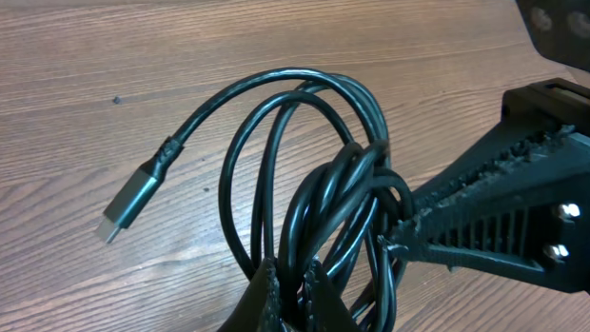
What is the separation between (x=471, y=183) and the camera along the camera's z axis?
0.123 meters

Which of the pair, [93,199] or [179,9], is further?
[179,9]

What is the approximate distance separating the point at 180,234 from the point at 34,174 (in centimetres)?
16.8

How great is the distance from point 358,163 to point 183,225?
0.973 ft

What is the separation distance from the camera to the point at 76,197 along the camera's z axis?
1.103 ft

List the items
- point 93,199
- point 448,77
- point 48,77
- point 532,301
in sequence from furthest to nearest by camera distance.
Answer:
point 448,77 > point 532,301 > point 48,77 > point 93,199

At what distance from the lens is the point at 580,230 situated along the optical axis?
0.362 feet

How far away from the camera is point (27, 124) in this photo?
353 mm

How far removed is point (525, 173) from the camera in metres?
0.109

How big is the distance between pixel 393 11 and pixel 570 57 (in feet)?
1.925

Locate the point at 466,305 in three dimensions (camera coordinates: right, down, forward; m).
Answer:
(0.228, 0.186, 0.406)

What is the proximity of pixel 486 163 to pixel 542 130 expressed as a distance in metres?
0.024

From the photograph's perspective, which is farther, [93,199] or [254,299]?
[93,199]

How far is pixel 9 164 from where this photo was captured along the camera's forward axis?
33.2 centimetres

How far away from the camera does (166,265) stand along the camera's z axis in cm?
33.3

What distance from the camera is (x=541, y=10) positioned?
0.366 feet

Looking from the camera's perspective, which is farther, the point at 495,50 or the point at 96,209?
the point at 495,50

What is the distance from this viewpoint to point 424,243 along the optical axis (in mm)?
130

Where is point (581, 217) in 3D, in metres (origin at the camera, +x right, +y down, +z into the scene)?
(0.102, 0.018, 0.108)

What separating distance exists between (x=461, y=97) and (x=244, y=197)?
448 mm

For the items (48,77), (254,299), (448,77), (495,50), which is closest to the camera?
(254,299)

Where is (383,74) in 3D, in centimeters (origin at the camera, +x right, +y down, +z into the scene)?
(15.4, -16.0, 53.9)

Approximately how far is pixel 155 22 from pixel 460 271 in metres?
0.566
